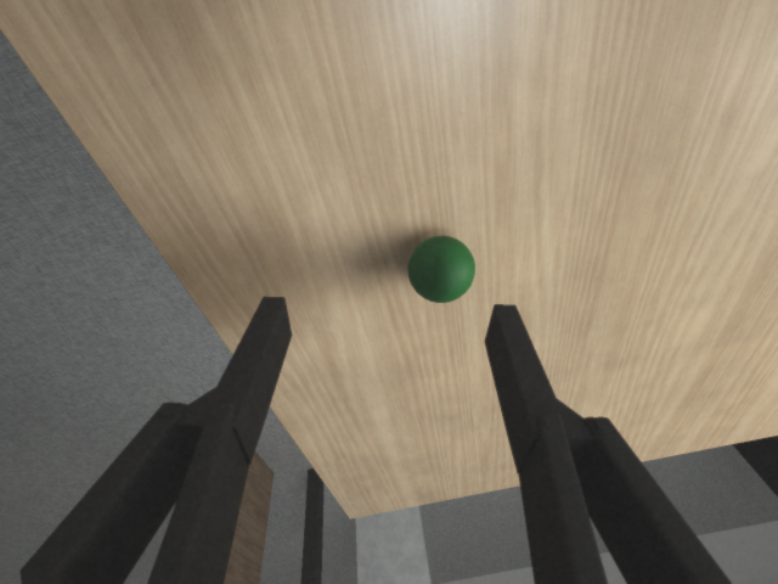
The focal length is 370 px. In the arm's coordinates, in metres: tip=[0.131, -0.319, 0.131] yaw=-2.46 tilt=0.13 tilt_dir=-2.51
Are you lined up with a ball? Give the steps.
Ball: at (441, 269)
Spot straight below the gripper: (374, 229)
Gap right in the image ≈ 0.033 m
Gap up in the image ≈ -0.005 m
Image right, in the arm's axes = (cos(yaw), sin(yaw)) = (cos(-2.46), sin(-2.46)) = (-0.777, -0.630)
Image up, in the arm's axes = (-sin(yaw), cos(yaw)) = (0.630, -0.777)
Move = gap right × image right + gap up × image up = 0.033 × (-0.777, -0.630) + (-0.005) × (0.630, -0.777) = (-0.029, -0.017) m
New position = tip + move = (0.131, -0.319) + (-0.029, -0.017) = (0.102, -0.336) m
Distance to move = √((-0.029)² + (-0.017)²) = 0.034 m
Lined up (within 0.02 m)? 0.034 ≥ 0.02, so no
